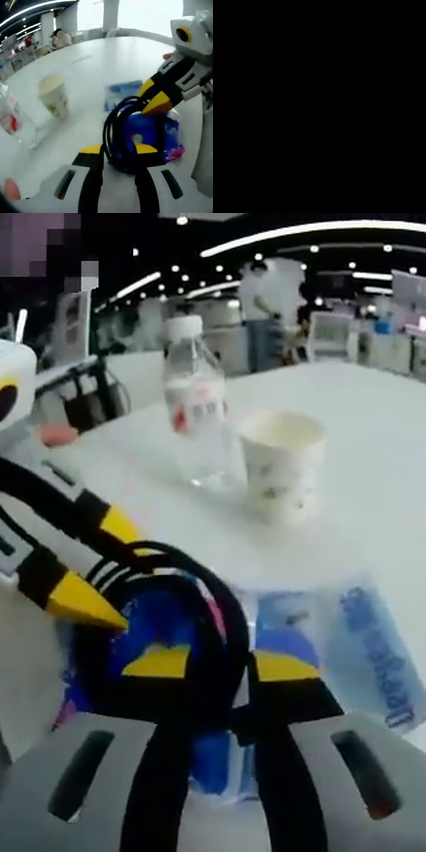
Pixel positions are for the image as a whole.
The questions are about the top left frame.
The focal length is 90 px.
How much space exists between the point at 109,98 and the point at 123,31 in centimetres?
282.5

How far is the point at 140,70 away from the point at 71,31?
5.138 m

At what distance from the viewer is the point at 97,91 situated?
9.75 inches

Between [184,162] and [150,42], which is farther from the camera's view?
[150,42]

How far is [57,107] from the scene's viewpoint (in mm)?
166

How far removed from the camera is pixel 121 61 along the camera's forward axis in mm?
397

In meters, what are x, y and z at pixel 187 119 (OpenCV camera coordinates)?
(0.199, 0.034, 0.171)

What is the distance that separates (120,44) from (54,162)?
3.055 feet

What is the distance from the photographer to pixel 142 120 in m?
0.140

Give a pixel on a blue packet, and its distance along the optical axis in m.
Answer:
(166, 137), 0.124 m

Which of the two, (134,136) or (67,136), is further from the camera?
(67,136)

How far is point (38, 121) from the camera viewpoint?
0.189 metres

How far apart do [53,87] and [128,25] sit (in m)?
2.833

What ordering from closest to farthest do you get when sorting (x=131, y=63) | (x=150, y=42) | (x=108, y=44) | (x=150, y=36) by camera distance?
(x=131, y=63)
(x=108, y=44)
(x=150, y=42)
(x=150, y=36)

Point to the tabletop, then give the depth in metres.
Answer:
[105,66], 0.358 metres

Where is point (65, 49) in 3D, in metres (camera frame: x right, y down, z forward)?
(-0.418, -0.539, 0.725)

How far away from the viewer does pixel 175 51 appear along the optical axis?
0.121m

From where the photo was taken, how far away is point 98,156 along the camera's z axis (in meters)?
0.077

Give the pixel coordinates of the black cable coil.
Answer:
(124, 133)

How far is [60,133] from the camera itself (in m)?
0.169
